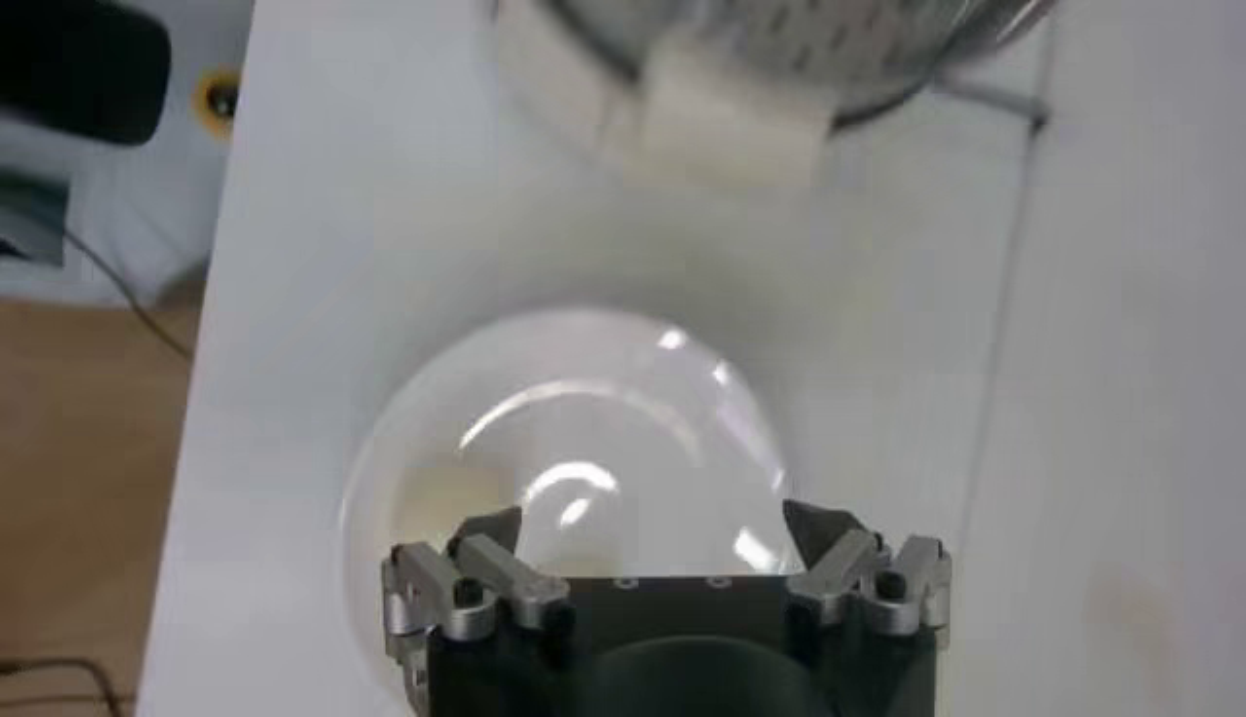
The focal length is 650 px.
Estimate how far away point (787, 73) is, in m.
0.259
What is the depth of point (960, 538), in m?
0.536
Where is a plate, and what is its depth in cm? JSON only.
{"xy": [577, 417], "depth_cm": 45.1}
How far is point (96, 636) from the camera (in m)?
1.075
